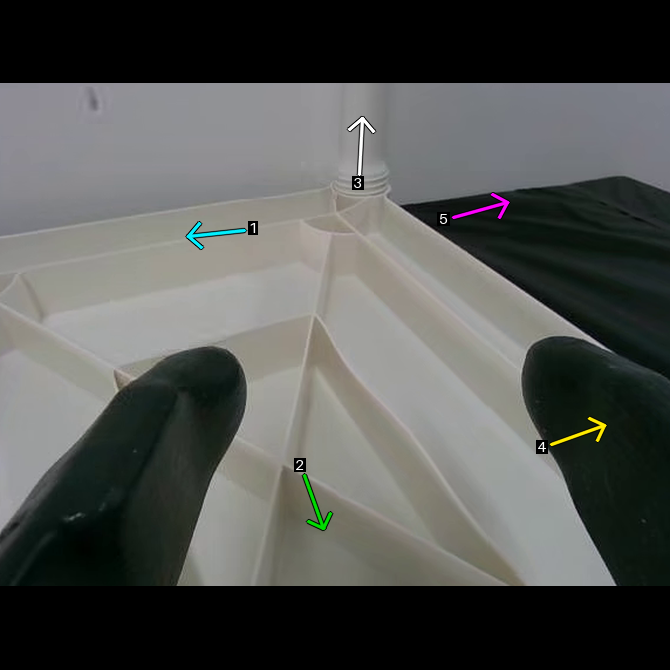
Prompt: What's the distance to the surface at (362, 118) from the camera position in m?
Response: ~0.35 meters

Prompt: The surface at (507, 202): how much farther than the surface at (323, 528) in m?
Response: ~0.30 meters

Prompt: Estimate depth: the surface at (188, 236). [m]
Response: ~0.32 meters

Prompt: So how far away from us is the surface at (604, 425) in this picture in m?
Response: ~0.07 meters

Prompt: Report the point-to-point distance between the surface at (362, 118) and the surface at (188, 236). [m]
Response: ~0.15 meters

